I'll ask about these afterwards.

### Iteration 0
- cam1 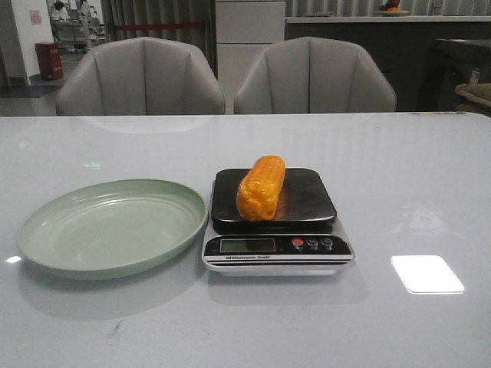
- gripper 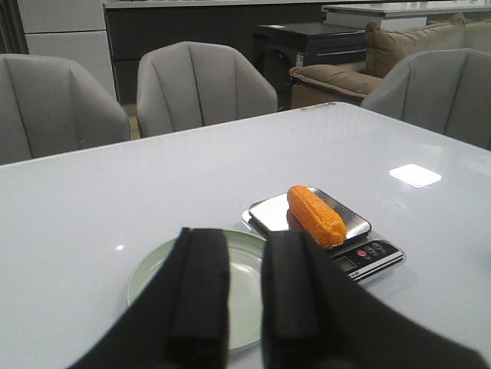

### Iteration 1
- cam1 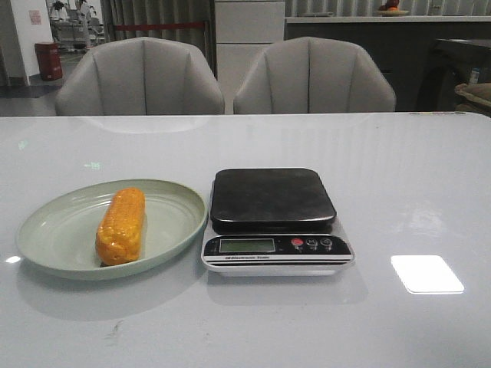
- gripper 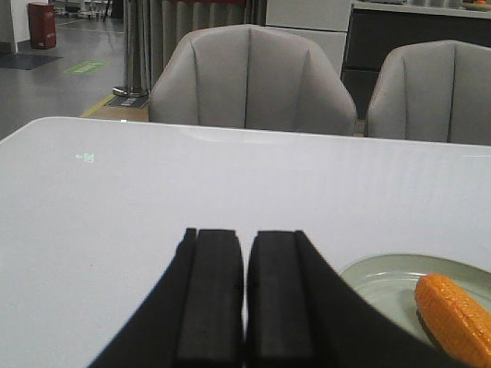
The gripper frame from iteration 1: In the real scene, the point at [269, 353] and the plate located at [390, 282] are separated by 38.0 cm, point to point.
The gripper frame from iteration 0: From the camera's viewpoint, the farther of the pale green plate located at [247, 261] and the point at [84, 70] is the point at [84, 70].
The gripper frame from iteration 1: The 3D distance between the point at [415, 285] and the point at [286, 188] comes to 24.7 cm.
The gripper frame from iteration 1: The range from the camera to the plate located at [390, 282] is 43.0 cm.
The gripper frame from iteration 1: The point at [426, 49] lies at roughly 116.7 cm from the camera.
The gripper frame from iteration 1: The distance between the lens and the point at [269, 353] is 7.8 cm.
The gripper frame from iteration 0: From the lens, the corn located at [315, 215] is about 48.7 cm away.
